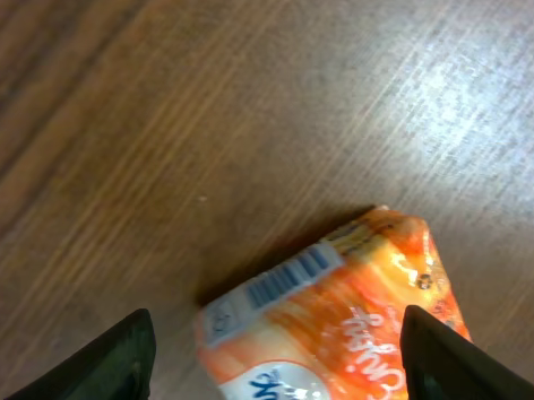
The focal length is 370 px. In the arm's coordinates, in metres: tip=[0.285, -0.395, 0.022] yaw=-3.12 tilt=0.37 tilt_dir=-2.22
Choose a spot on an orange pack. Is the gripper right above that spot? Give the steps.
Orange pack: at (298, 332)
Going straight down, the gripper lands at: (274, 320)
Error right in the image ≈ 0.006 m
Error up in the image ≈ -0.003 m
Image right, in the arm's axes = (cos(yaw), sin(yaw)) = (cos(-3.12), sin(-3.12)) = (-1.000, -0.022)
Image up, in the arm's axes = (-sin(yaw), cos(yaw)) = (0.022, -1.000)
Move = error right × image right + error up × image up = 0.006 × (-1.000, -0.022) + (-0.003) × (0.022, -1.000) = (-0.006, 0.003) m
New position = tip + move = (0.285, -0.395) + (-0.006, 0.003) = (0.279, -0.392) m
Distance to move = √((-0.006)² + 0.003²) = 0.007 m
Lined up (within 0.02 m)? 0.007 < 0.02, so yes
